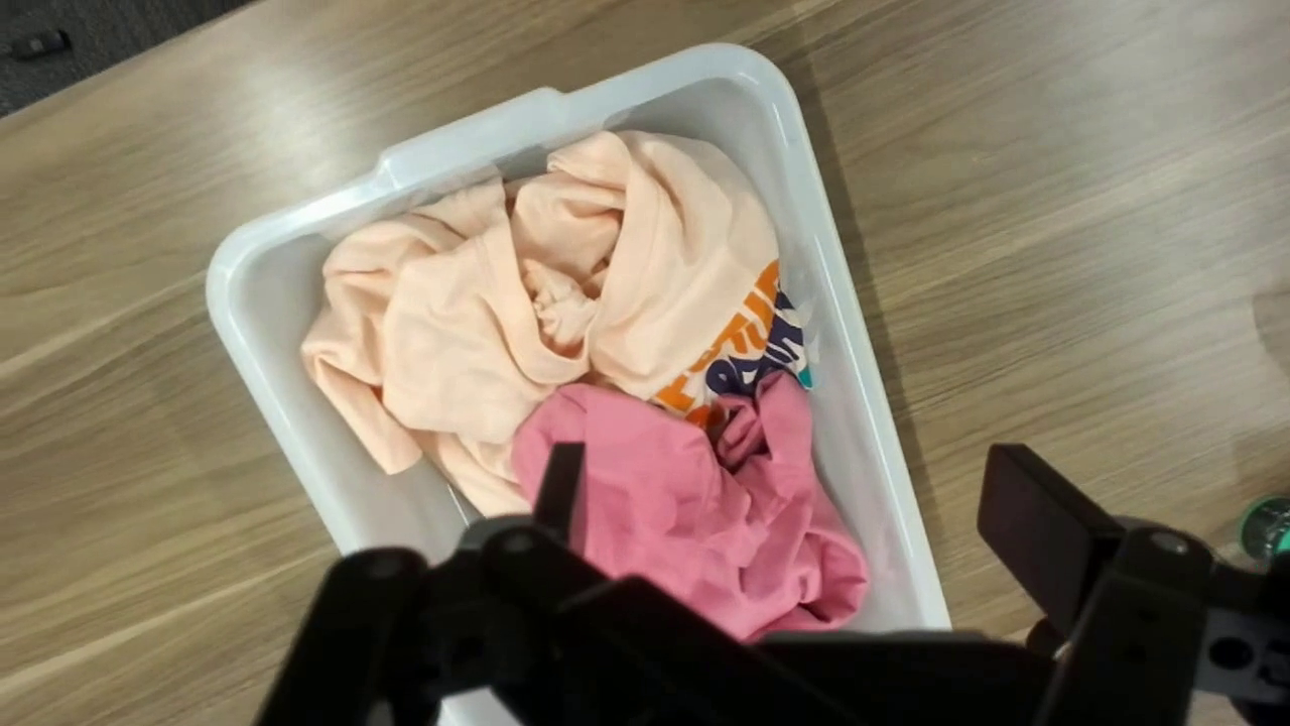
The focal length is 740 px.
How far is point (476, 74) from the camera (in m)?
0.392
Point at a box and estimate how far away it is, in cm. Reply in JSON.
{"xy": [710, 94], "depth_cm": 33.3}
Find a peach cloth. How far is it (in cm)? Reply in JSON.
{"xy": [570, 275], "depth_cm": 35.8}
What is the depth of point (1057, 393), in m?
0.473
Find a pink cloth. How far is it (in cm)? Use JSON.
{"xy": [710, 520], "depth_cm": 41.7}
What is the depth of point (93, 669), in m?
0.476
